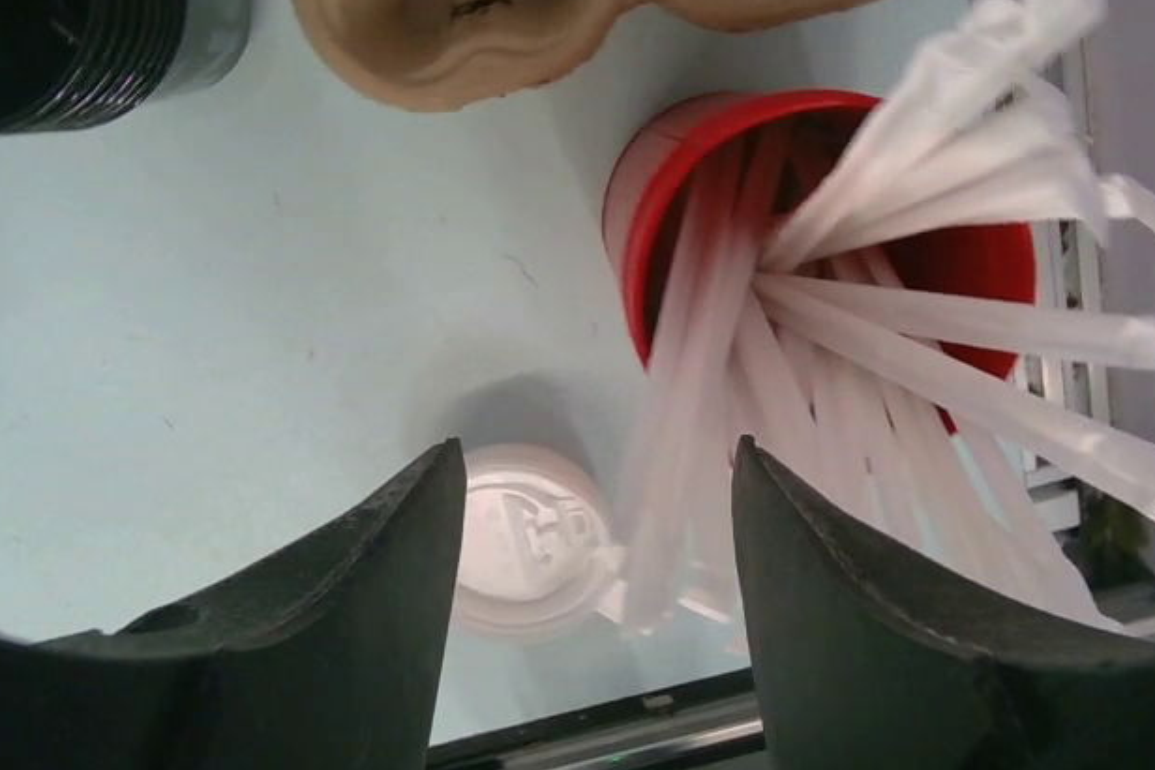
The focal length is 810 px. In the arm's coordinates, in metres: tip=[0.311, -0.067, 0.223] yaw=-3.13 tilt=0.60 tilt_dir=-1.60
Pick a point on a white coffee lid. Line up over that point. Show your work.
White coffee lid: at (540, 555)
Going straight down, the gripper lands at: (585, 265)
Gap right in the picture ≈ -0.022 m
Gap up in the picture ≈ -0.131 m
Picture right, in the arm's axes = (cos(yaw), sin(yaw)) = (cos(-3.13), sin(-3.13)) = (-1.000, -0.012)
Picture up, in the arm's axes = (-sin(yaw), cos(yaw)) = (0.012, -1.000)
Move = gap right × picture right + gap up × picture up = -0.022 × (-1.000, -0.012) + (-0.131) × (0.012, -1.000) = (0.020, 0.131) m
Target = tip + move = (0.311, -0.067) + (0.020, 0.131) = (0.331, 0.064) m
Distance to move = √(0.020² + 0.131²) = 0.133 m
Already lined up (within 0.02 m)? 0.133 ≥ 0.02, so no
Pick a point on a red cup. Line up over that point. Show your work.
Red cup: at (970, 259)
Going straight down, the gripper lands at: (585, 265)
Gap right in the picture ≈ 0.106 m
Gap up in the picture ≈ 0.023 m
Picture right, in the arm's axes = (cos(yaw), sin(yaw)) = (cos(-3.13), sin(-3.13)) = (-1.000, -0.012)
Picture up, in the arm's axes = (-sin(yaw), cos(yaw)) = (0.012, -1.000)
Move = gap right × picture right + gap up × picture up = 0.106 × (-1.000, -0.012) + 0.023 × (0.012, -1.000) = (-0.106, -0.024) m
Target = tip + move = (0.311, -0.067) + (-0.106, -0.024) = (0.205, -0.091) m
Distance to move = √((-0.106)² + (-0.024)²) = 0.109 m
Already lined up (within 0.02 m)? 0.109 ≥ 0.02, so no
